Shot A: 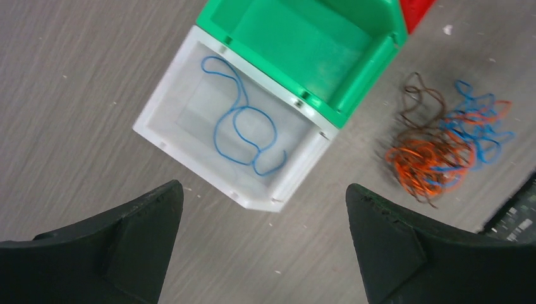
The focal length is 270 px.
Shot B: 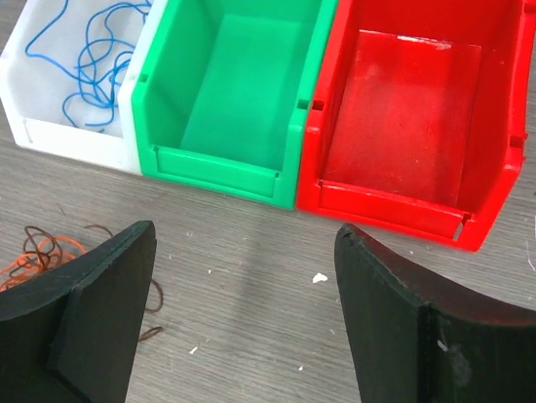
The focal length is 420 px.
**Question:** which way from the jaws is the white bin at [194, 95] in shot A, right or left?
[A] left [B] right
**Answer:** [A] left

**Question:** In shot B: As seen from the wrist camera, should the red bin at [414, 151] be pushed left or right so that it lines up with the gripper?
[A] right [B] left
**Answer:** [B] left

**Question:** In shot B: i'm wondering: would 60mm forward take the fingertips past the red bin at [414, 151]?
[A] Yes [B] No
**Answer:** [B] No

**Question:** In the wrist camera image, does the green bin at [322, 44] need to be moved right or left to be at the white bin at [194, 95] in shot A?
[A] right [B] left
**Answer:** [B] left

